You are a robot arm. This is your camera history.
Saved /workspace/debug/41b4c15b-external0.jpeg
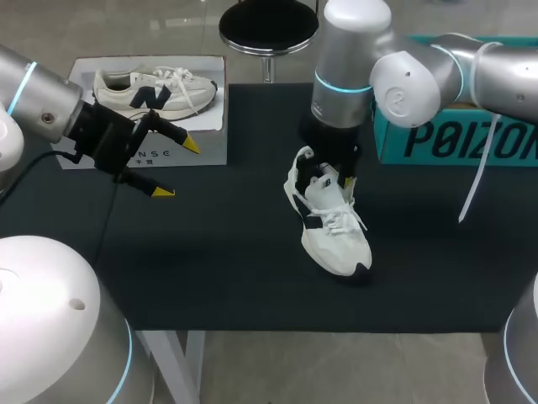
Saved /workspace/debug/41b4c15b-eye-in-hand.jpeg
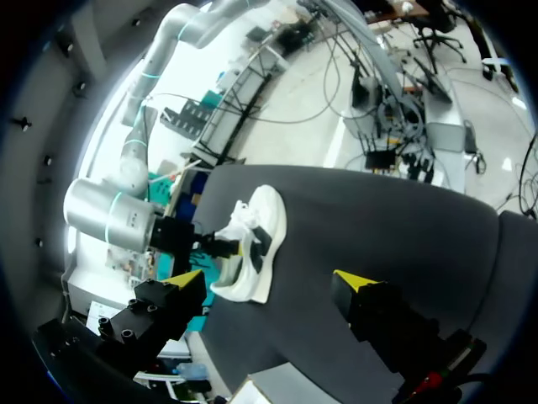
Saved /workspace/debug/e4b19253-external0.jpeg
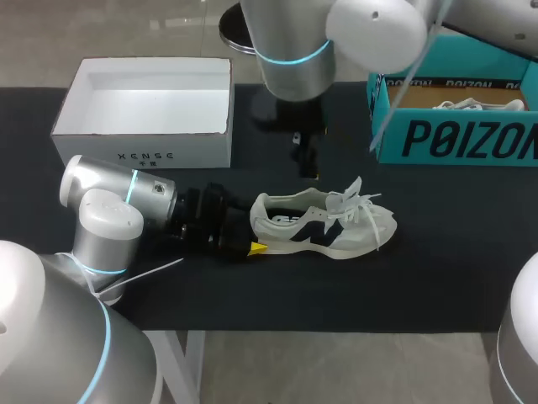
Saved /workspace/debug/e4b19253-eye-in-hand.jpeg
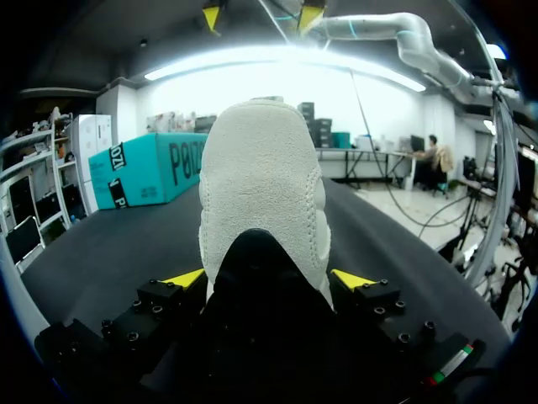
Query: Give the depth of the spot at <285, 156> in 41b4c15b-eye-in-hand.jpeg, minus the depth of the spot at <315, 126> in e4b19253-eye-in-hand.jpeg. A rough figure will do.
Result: -2 feet.
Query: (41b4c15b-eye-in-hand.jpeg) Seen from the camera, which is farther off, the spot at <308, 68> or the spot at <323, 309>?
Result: The spot at <308, 68>.
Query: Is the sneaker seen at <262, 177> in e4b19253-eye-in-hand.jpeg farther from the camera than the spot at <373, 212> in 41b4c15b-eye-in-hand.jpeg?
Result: No.
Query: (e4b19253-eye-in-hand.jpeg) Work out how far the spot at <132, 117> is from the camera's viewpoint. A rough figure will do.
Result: About 8 feet.
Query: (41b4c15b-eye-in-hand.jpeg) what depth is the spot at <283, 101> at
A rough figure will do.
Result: About 8 feet.
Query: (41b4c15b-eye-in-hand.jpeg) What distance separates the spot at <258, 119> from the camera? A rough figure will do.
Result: About 9 feet.
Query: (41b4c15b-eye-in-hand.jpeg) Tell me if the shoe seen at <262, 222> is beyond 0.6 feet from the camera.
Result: Yes.
